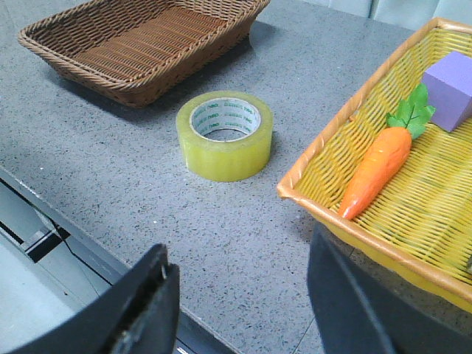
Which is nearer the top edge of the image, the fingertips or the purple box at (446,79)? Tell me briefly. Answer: The purple box at (446,79) is nearer the top of the image than the fingertips.
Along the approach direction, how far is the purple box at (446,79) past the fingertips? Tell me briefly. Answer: 32.8 cm or so.
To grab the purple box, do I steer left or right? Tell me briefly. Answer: Right, that's it.
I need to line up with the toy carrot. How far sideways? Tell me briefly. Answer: Estimate: 15.5 cm to the right.
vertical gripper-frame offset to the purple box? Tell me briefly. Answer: Moving 2.0 cm up aligns it.
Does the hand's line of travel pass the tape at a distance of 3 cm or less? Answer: no
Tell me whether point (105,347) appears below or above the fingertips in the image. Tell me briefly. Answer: In the image, point (105,347) is below the fingertips.
